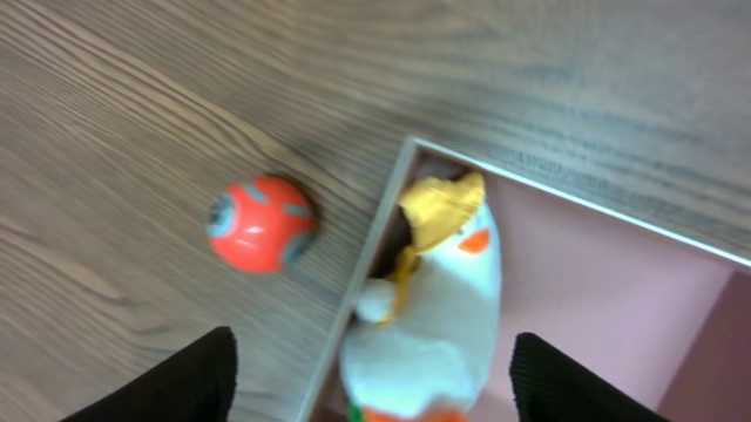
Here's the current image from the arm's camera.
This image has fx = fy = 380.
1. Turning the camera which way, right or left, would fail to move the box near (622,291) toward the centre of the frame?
left
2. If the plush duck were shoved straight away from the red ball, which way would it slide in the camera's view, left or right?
right
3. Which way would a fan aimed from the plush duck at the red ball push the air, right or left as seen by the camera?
left
